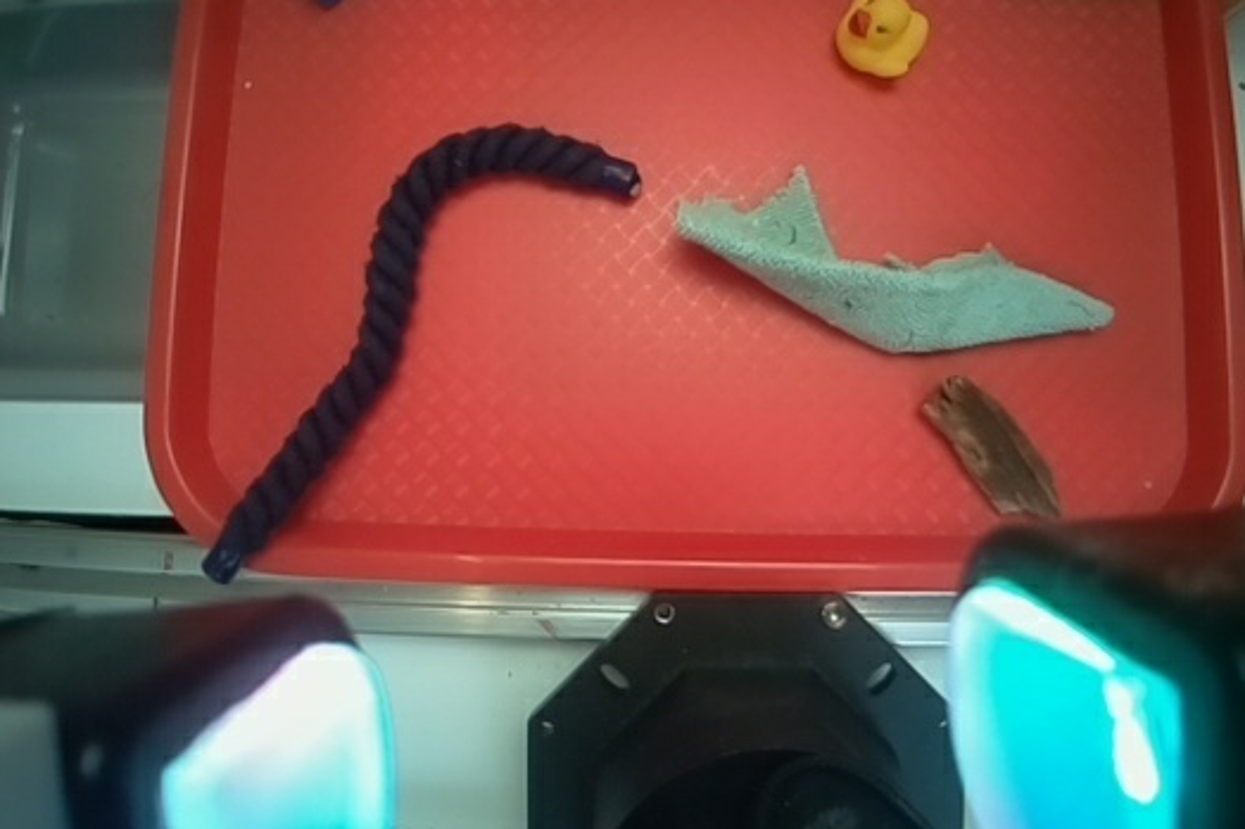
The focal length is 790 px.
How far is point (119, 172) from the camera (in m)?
0.311
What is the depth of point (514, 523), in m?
0.292
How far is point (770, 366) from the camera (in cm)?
29.8
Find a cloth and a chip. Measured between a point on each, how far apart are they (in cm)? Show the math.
Cloth: pixel (906, 286), depth ≈ 28.1 cm
Chip: pixel (989, 447), depth ≈ 28.9 cm
Difference across the image ≈ 6.8 cm
Depth difference = 28.9 - 28.1 = 0.8 cm
Distance = sqrt(difference across the image^2 + depth difference^2) = sqrt(6.8^2 + 0.8^2) = 6.8 cm
